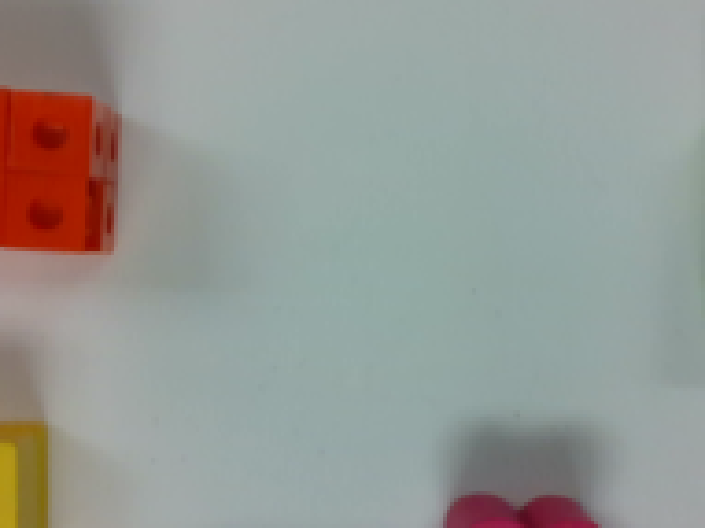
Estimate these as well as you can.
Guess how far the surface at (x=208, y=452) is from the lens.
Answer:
31.2 centimetres
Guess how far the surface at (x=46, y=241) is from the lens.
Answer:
27.2 centimetres
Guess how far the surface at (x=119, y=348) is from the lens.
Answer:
31.0 centimetres
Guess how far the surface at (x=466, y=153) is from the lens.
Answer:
31.1 centimetres
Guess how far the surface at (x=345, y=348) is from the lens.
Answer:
31.2 centimetres
